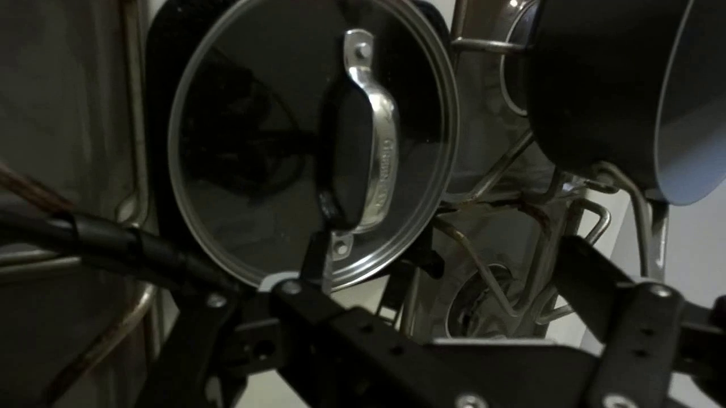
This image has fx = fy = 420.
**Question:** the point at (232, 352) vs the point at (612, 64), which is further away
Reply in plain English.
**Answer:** The point at (612, 64) is further.

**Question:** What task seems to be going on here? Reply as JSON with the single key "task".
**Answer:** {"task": "handling cookware on a stove"}

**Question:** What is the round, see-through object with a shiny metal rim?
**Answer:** A glass lid

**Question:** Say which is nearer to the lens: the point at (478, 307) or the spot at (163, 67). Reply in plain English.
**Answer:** Should be the spot at (163, 67).

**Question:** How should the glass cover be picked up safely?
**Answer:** Grip it firmly by its metal handle and keep it level so the glass doesn't slip or knock against anything.

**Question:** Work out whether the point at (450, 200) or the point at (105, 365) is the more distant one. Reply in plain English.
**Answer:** The point at (450, 200) lies farther out.

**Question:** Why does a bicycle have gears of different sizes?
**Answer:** They let the rider trade pedalling effort for speed, making hills easier and flat roads faster.

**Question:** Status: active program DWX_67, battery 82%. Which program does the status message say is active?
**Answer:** DWX_67

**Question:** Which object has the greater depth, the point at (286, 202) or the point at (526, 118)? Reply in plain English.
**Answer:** The point at (526, 118) lies farther out.

